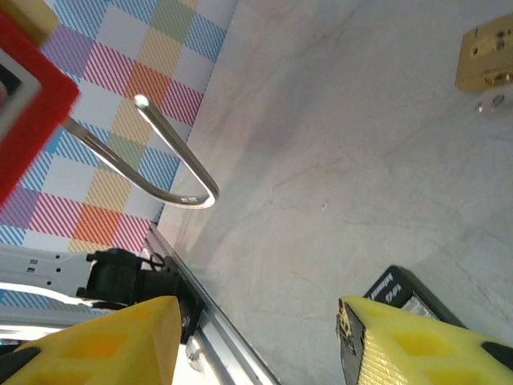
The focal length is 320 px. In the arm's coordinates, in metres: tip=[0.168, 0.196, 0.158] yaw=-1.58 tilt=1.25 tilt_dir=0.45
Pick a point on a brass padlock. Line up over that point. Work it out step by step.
Brass padlock: pixel (485, 66)
Going straight down, the gripper lands at: (482, 346)
Gap right in the picture: about 0.065 m
Gap up in the picture: about 0.152 m
Picture right, in the arm's axes = (cos(yaw), sin(yaw)) = (cos(-1.58), sin(-1.58)) = (-0.009, -1.000)
Picture up, in the arm's axes = (-sin(yaw), cos(yaw)) = (1.000, -0.009)
Move = gap right * picture right + gap up * picture up = 0.065 * (-0.009, -1.000) + 0.152 * (1.000, -0.009) = (0.151, -0.066) m
Goal = tip + move = (0.168, 0.196) + (0.151, -0.066) = (0.319, 0.130) m
Distance to move = sqrt(0.151^2 + (-0.066)^2) = 0.165 m
Lined up to begin with (within 0.02 m)? 0.165 >= 0.02, so no
